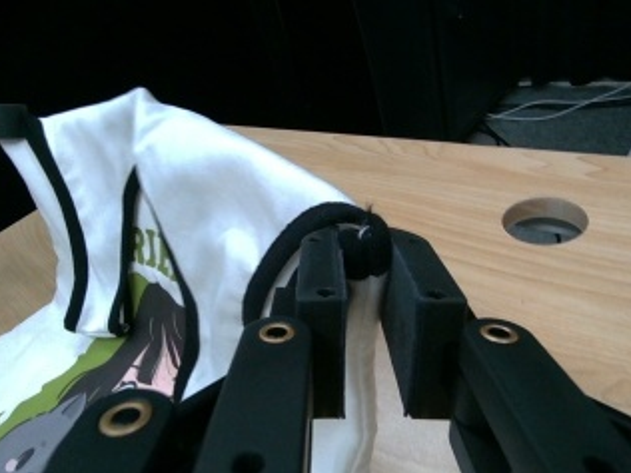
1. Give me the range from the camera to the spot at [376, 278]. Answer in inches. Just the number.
4.0
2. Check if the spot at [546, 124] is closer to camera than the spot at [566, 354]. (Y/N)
N.
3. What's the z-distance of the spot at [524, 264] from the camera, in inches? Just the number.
10.0
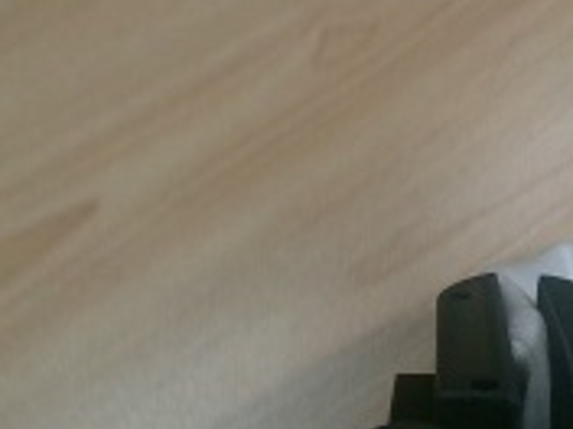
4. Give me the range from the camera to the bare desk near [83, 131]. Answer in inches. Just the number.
7.4
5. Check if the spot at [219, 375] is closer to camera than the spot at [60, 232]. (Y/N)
Y.
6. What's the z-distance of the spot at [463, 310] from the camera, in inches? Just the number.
3.6
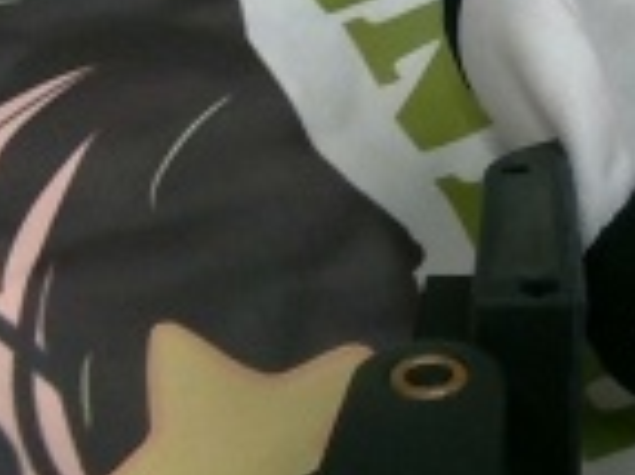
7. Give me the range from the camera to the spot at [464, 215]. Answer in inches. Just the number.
5.1
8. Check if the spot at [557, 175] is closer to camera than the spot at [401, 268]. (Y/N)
Y.
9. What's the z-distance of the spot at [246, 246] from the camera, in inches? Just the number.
4.9
